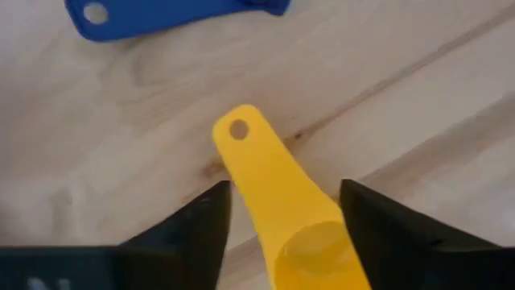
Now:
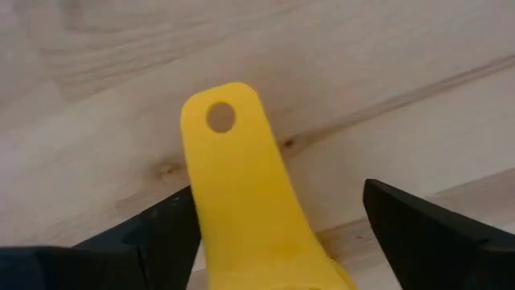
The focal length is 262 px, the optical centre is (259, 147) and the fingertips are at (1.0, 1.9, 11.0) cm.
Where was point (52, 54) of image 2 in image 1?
[125, 103]
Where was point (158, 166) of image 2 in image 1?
[209, 168]
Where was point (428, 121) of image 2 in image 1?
[389, 104]
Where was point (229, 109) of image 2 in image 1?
[244, 123]
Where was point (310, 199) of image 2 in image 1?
[320, 172]
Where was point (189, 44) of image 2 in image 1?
[219, 81]
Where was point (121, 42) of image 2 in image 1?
[172, 87]
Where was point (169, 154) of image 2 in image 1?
[215, 158]
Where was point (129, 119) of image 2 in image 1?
[182, 139]
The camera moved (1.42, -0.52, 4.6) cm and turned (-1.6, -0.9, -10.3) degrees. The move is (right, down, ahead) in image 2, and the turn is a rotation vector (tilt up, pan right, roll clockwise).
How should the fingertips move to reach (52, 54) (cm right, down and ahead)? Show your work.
Same point in image 1: (125, 103)
Lens distortion: small
Corrected for the turn = (125, 103) rotated by (1.6, 0.9, 10.3) degrees = (140, 73)
Parallax in x = 140 − 52 = 88 px
Pixels from centre = 140 − 259 = -119 px
Depth = (focal length × move right − pixels from centre × move ahead) ÷ parallax = (262 × 1.42 − (-119) × 4.6) ÷ 88 = (372.04 − (-547.4)) ÷ 88 = 919.44 ÷ 88 = 10.4 cm
Right of the camera ≈ -8.4 cm
Down from the camera ≈ -3.8 cm
From the fingertips = (right, down, depth) − fingertips = (-8.4, -3.8, 10.4) − (1.0, 1.9, 11.0) = (-9.4, -5.7, -0.6) cm
Between the fingers? no
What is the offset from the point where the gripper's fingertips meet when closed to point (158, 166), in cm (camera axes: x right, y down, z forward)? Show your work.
Same point in image 1: (209, 168)
Lens distortion: small
Corrected for the turn = (209, 168) rotated by (1.6, 0.9, 10.3) degrees = (211, 152)
Parallax in x = 211 − 158 = 53 px
Pixels from centre = 211 − 259 = -48 px
Depth = (focal length × move right − pixels from centre × move ahead) ÷ parallax = (262 × 1.42 − (-48) × 4.6) ÷ 53 = (372.04 − (-220.8)) ÷ 53 = 592.84 ÷ 53 = 11.2 cm
Right of the camera = (x − centre x) × depth ÷ focal length = (158 − 259) × 11.2 ÷ 262 = -4.3 cm
Down from the camera = (y − centre y) × depth ÷ focal length = (166 − 147) × 11.2 ÷ 262 = 0.8 cm
From the fingertips = (right, down, depth) − fingertips = (-4.3, 0.8, 11.2) − (1.0, 1.9, 11.0) = (-5.3, -1.1, 0.2) cm
Between the fingers? no
